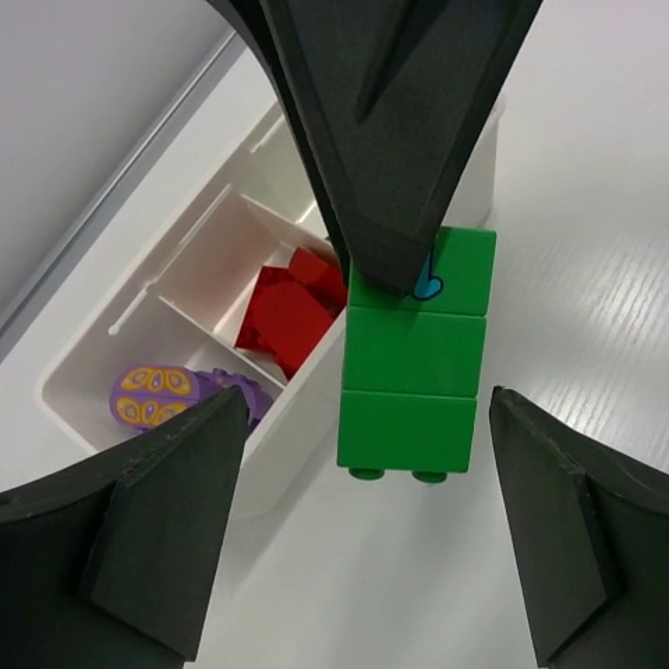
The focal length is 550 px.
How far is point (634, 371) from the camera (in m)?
0.331
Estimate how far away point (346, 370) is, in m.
0.123
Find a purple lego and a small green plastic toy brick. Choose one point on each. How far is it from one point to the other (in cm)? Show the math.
Purple lego: at (151, 393), depth ≈ 32.5 cm
Small green plastic toy brick: at (389, 431), depth ≈ 12.5 cm
Gap in the image plane ≈ 14.3 cm
Depth gap = 32.5 − 12.5 = 20.0 cm
Distance = √(gap in the image plane² + depth gap²) = √(14.3² + 20.0²) = 24.6 cm
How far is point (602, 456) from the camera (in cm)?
9.5
